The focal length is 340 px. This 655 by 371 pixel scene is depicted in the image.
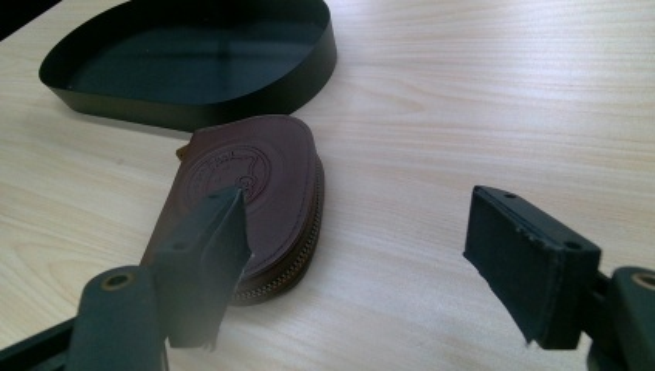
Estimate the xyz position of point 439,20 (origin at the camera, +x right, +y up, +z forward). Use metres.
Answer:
(0.092, 0.134, 0.271)

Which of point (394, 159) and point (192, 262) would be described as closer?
point (192, 262)

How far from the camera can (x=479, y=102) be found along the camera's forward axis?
0.686ft

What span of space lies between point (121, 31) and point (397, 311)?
415 mm

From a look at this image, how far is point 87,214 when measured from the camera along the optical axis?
8.81 inches

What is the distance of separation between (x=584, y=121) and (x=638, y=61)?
62mm

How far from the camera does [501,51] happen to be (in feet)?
0.765

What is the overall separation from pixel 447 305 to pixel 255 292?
84 mm

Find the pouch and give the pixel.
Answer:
(249, 203)

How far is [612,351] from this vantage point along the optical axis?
0.061 metres

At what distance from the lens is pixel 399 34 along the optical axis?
0.271 m

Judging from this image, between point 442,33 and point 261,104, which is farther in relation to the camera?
point 442,33

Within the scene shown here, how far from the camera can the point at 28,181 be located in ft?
0.854

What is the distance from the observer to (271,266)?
142 mm

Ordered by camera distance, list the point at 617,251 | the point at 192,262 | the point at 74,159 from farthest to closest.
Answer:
1. the point at 74,159
2. the point at 617,251
3. the point at 192,262

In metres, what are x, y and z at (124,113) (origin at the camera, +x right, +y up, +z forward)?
(-0.162, 0.058, 0.268)

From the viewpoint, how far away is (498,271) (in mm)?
86

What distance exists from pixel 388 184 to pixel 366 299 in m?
0.065
